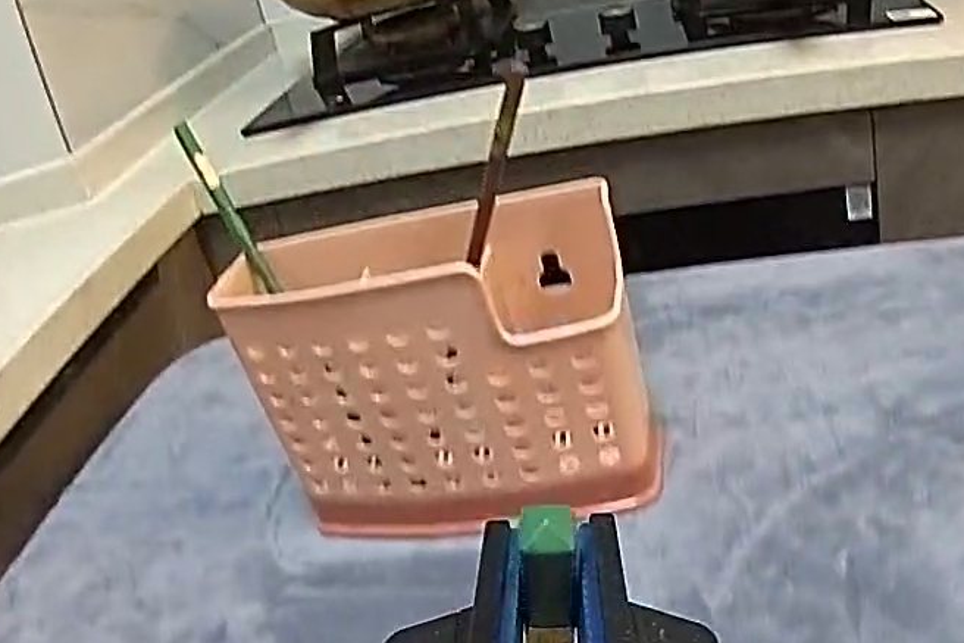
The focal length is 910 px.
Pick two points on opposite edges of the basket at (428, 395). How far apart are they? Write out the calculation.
Physical span ≈ 15.7 cm
Opposite edges: (403, 215), (463, 530)
Apparent span = sqrt((463 - 403)^2 + (530 - 215)^2) = 321 px
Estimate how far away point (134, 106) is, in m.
1.011
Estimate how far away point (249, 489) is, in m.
0.515
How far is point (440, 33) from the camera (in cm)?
106.5
